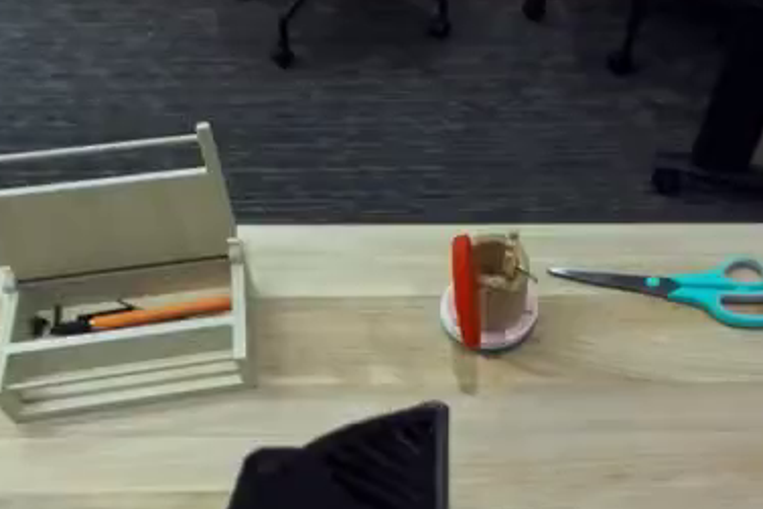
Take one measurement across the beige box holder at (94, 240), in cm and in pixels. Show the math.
True size ≈ 18.8 cm
Edge pixels: (4, 282), (241, 243)
Apparent size = √((241 − 4)² + (282 − 243)²) = 240 px
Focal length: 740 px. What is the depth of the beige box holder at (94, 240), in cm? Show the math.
Distance from the camera = focal length × true size / apparent size = 740 × 18.8 / 240 = 58.0 cm
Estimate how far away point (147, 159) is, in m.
2.061
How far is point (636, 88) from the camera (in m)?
2.265
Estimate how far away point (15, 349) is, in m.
0.552
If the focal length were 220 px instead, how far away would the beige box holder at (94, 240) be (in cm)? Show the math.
Distance from the camera = focal length × true size / apparent size = 220 × 18.8 / 240 = 17.2 cm
